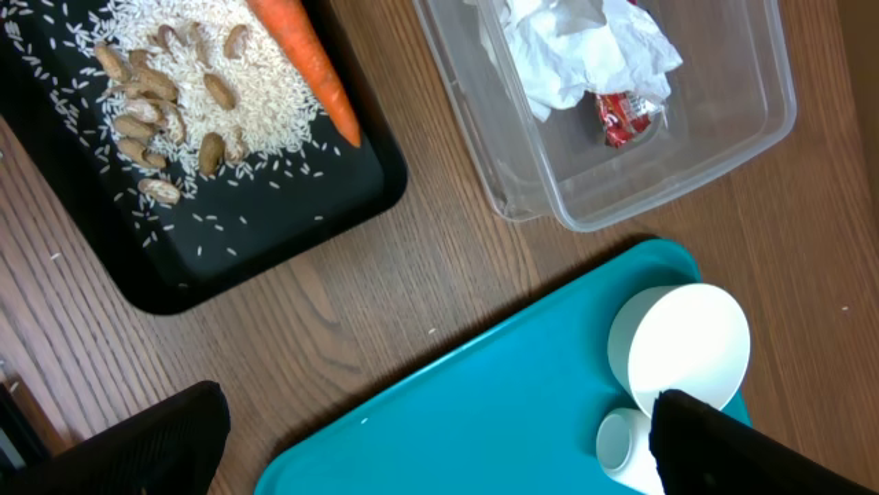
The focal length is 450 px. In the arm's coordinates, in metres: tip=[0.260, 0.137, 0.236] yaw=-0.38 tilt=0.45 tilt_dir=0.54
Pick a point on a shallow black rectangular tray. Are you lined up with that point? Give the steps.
Shallow black rectangular tray: at (169, 277)
Where the gripper would land: (346, 259)
Gap right in the picture ≈ -0.117 m
Gap up in the picture ≈ -0.009 m
Picture right, in the arm's axes = (cos(yaw), sin(yaw)) = (cos(-0.38), sin(-0.38)) = (0.929, -0.371)
Picture up, in the arm's axes = (-sin(yaw), cos(yaw)) = (0.371, 0.929)
Move = gap right × picture right + gap up × picture up = -0.117 × (0.929, -0.371) + (-0.009) × (0.371, 0.929) = (-0.112, 0.035) m
Target = tip + move = (0.260, 0.137) + (-0.112, 0.035) = (0.148, 0.172) m
Distance to move = √((-0.112)² + 0.035²) = 0.117 m
Lined up (within 0.02 m)? 0.117 ≥ 0.02, so no
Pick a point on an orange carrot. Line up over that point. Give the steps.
Orange carrot: at (309, 52)
Where the gripper would land: (346, 259)
Gap right in the picture ≈ -0.024 m
Gap up in the picture ≈ 0.137 m
Picture right, in the arm's axes = (cos(yaw), sin(yaw)) = (cos(-0.38), sin(-0.38)) = (0.929, -0.371)
Picture up, in the arm's axes = (-sin(yaw), cos(yaw)) = (0.371, 0.929)
Move = gap right × picture right + gap up × picture up = -0.024 × (0.929, -0.371) + 0.137 × (0.371, 0.929) = (0.029, 0.136) m
Target = tip + move = (0.260, 0.137) + (0.029, 0.136) = (0.289, 0.273) m
Distance to move = √(0.029² + 0.136²) = 0.139 m
Lined up to begin with (within 0.02 m)? 0.139 ≥ 0.02, so no
